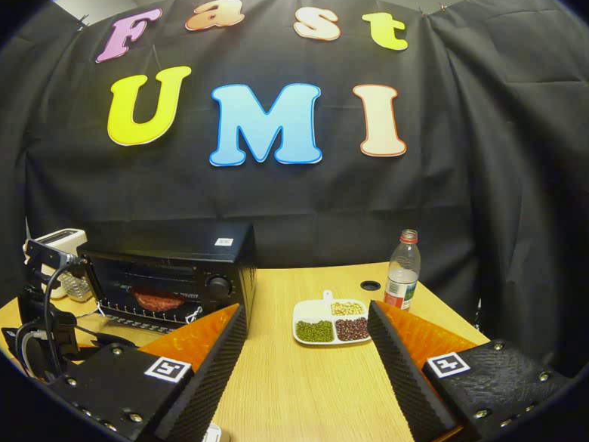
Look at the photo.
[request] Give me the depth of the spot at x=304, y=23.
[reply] The spot at x=304, y=23 sits about 598 millimeters away.
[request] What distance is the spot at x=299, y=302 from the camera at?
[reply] The camera is 491 millimeters from the spot at x=299, y=302.
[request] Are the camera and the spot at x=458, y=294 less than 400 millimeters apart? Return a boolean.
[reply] false
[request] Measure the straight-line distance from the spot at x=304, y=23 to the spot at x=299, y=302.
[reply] About 1005 millimeters apart.
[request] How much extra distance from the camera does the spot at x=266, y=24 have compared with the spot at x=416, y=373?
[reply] The spot at x=266, y=24 sits 517 millimeters further back.
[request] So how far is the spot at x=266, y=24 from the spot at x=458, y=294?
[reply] ~1334 millimeters
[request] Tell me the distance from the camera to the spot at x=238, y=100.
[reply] Looks like 634 millimeters.
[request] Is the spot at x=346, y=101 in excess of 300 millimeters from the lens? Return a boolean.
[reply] true
